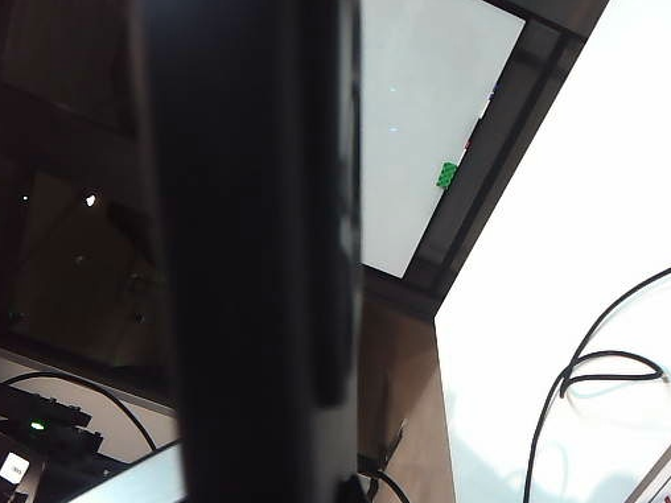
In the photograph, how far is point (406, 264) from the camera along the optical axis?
2902mm

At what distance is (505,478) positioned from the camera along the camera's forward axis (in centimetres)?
47.7

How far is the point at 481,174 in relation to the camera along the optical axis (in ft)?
8.908

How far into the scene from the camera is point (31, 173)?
3.236 meters

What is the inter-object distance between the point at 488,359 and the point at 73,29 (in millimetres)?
2949

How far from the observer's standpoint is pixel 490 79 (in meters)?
2.565

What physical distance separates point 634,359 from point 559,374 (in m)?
0.090

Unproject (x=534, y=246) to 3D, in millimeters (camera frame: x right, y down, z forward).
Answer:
(205, -6, 610)

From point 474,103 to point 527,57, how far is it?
0.927 feet

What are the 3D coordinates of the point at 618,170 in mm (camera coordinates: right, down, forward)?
(239, -68, 498)

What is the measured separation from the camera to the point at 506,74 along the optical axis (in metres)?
2.557

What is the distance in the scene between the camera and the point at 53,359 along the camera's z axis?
3670 mm

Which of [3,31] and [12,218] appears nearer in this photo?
[3,31]

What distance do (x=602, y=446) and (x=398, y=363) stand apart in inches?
111.48

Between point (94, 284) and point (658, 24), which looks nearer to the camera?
point (658, 24)

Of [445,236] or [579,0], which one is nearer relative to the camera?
[579,0]

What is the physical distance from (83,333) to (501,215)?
10.987 ft

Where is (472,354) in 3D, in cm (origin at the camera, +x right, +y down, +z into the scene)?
(15.2, 11.5, 65.8)

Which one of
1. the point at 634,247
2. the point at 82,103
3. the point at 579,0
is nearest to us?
the point at 634,247

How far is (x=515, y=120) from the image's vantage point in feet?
8.593

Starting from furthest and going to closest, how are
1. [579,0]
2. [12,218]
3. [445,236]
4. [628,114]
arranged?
1. [12,218]
2. [445,236]
3. [579,0]
4. [628,114]

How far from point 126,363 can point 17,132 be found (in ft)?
4.615

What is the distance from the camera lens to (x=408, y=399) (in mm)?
3221
